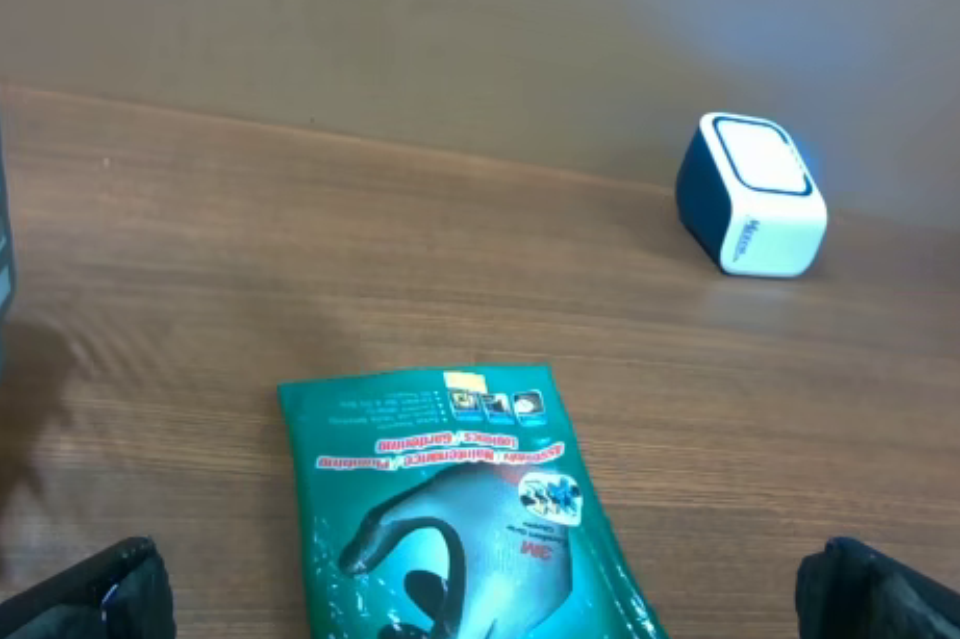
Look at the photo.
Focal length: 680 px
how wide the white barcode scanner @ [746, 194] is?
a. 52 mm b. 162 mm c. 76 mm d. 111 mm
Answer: d
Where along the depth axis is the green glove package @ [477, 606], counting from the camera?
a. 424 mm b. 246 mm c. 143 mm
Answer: b
